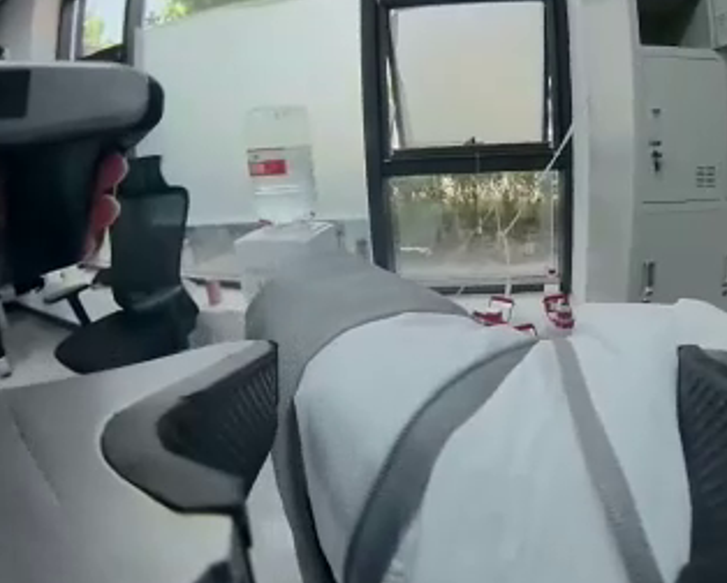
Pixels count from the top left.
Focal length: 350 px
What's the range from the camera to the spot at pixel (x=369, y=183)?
178 centimetres.
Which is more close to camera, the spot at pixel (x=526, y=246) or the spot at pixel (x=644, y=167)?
The spot at pixel (x=644, y=167).
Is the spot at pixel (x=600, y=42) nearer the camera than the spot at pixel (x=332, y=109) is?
Yes.
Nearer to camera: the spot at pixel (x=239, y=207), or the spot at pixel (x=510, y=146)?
The spot at pixel (x=510, y=146).
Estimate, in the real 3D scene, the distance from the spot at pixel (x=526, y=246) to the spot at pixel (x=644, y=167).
107 centimetres.
